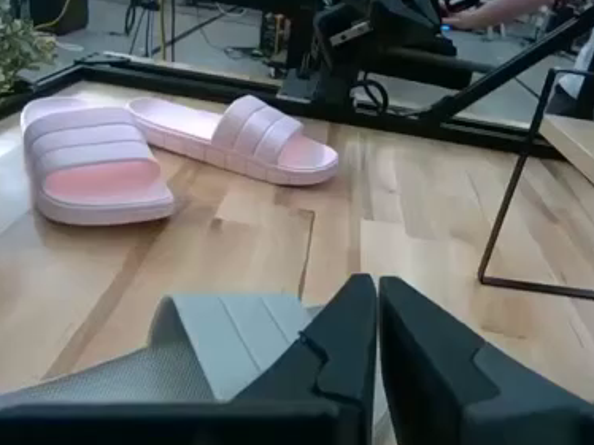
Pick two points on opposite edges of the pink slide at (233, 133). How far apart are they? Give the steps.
True span ≈ 8.0 cm
Opposite edges: (223, 168), (245, 97)
Span in the image = √((245 - 223)² + (168 - 97)²) = 74 px
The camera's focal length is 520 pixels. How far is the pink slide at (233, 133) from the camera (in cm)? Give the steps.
Depth = focal length · true span / span in the image = 520 · 8.0 / 74 = 56.2 cm
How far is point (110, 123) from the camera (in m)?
0.458
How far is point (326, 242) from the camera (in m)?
0.459
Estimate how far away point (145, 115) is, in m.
0.580
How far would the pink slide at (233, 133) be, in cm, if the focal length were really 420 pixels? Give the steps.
Depth = focal length · true span / span in the image = 420 · 8.0 / 74 = 45.4 cm
